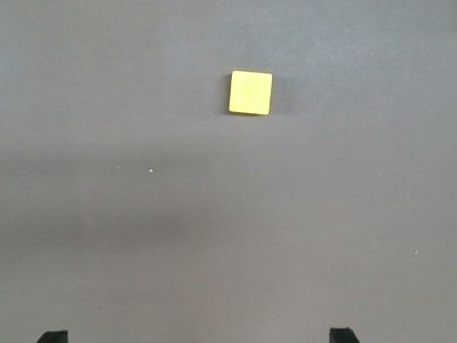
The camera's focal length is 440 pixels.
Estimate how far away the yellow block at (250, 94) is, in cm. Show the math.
Actual size ≈ 5.0 cm
Edges: (249, 112), (252, 72)
Size in the image = √((252 − 249)² + (112 − 72)²) = 40 px
Distance = focal length × actual size ÷ size in the image = 440 × 5.0 ÷ 40 = 55.0 cm
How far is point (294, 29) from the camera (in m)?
0.570
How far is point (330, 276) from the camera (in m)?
0.632
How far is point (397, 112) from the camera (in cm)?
58.8
